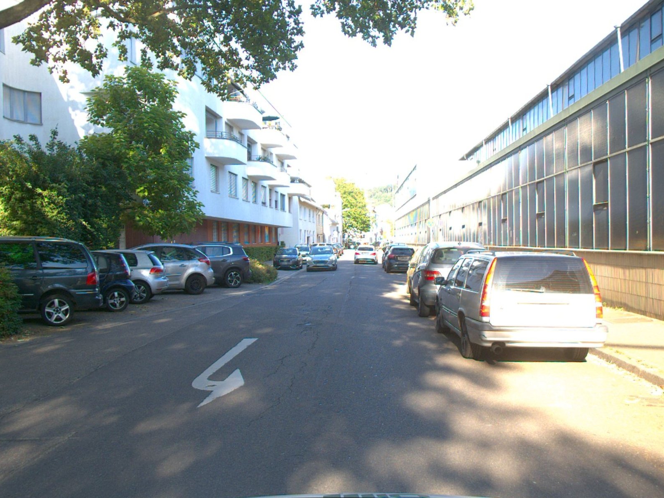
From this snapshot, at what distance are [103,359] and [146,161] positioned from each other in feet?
69.3

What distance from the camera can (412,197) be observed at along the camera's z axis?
6881 centimetres

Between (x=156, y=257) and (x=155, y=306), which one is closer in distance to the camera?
(x=155, y=306)

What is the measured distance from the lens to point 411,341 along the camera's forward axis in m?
10.5

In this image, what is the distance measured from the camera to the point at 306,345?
32.4 feet

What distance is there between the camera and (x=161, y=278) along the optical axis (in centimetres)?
1939

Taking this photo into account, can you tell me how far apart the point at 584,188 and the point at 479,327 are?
912 centimetres

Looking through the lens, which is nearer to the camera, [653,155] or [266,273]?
[653,155]

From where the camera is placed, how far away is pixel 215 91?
1757 centimetres

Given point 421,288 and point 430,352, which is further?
point 421,288

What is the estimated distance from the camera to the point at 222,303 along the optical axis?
60.3 ft

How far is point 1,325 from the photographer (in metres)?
11.9

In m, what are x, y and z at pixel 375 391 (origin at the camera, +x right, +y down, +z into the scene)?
(0.44, 1.39, 6.81)

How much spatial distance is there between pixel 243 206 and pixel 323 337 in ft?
123

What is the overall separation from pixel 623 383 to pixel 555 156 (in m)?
11.8

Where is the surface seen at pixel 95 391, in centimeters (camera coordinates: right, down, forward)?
(-254, 146, 724)

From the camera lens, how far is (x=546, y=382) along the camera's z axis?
7432mm

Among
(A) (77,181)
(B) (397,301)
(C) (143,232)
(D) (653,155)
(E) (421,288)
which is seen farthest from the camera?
(C) (143,232)

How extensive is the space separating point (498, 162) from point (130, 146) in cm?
1593

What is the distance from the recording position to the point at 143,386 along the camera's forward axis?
743 cm

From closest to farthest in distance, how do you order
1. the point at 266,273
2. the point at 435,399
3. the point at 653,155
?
the point at 435,399 → the point at 653,155 → the point at 266,273

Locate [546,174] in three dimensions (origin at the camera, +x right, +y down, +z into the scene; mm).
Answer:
(6190, -2065, 19278)

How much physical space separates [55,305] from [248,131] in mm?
36703
